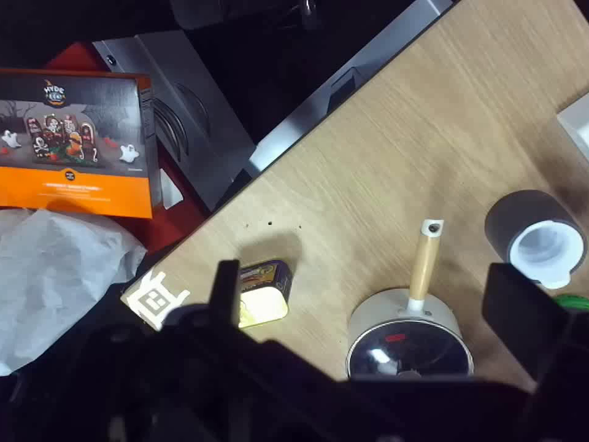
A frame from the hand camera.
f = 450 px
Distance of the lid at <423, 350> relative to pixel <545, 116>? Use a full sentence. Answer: Pixel <545, 116> and the lid at <423, 350> are 32.9 cm apart.
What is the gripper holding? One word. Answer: Nothing
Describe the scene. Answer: A light wood-grain table holds a small pot with a glass lid and a wooden handle, a small tin, and a dark cylindrical container with a white inside or top. To the left, off the table, are a black and orange box with a Halloween-style picture and a crumpled white bag. Dark gripper parts cover much of the bottom of the view.
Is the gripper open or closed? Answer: The gripper is open.
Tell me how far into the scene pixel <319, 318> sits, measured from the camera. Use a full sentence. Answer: The scene depth at pixel <319, 318> is 72.4 cm.
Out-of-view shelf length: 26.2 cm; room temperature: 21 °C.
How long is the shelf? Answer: The shelf is 26.2 cm long.
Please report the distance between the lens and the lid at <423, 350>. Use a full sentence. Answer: The image puts the lid at <423, 350> at a depth of 60.2 cm.
